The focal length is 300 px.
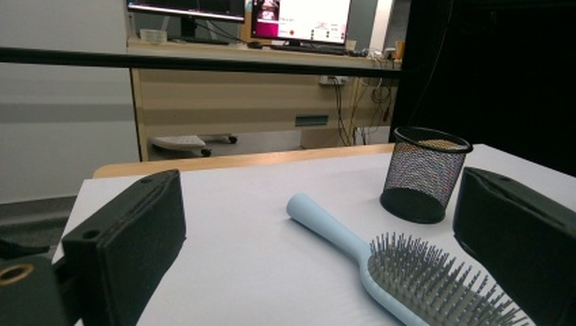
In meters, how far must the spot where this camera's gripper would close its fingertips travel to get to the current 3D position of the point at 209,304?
0.163

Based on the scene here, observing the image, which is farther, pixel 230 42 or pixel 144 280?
pixel 230 42

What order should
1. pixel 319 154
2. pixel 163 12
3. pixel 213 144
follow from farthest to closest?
pixel 213 144 → pixel 163 12 → pixel 319 154

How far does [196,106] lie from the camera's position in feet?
4.601

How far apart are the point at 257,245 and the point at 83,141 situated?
4.103 feet

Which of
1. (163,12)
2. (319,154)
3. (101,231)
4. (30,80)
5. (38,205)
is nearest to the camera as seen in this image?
(101,231)

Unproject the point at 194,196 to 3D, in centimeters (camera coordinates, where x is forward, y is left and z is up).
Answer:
(36.8, 11.7, -4.1)

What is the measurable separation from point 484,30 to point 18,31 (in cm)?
166.1

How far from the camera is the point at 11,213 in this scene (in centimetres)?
121.4

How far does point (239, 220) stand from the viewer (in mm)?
328

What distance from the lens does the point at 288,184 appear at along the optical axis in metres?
0.421

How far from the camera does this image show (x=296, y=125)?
1676 millimetres

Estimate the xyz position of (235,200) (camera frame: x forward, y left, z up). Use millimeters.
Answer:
(368, 66, -46)

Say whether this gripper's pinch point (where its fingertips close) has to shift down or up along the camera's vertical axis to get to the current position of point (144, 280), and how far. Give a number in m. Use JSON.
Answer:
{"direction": "down", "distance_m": 0.020}

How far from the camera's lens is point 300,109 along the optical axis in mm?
1636

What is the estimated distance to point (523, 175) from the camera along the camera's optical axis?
535mm

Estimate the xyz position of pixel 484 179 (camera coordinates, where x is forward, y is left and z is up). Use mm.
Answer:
(83, -55, -5)

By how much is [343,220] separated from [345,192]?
0.249ft

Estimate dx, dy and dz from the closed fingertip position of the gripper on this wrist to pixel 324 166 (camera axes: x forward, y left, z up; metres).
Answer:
(0.378, -0.049, 0.002)

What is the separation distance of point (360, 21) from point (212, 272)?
3.050 m

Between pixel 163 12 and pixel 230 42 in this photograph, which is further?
pixel 230 42

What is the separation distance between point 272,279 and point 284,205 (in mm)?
122

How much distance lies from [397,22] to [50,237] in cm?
289.2

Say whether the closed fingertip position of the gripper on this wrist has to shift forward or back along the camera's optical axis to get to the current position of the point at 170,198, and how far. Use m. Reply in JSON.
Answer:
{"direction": "back", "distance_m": 0.031}

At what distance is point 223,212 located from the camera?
1.116 feet

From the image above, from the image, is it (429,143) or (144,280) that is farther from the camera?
(429,143)

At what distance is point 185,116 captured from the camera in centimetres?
140.3
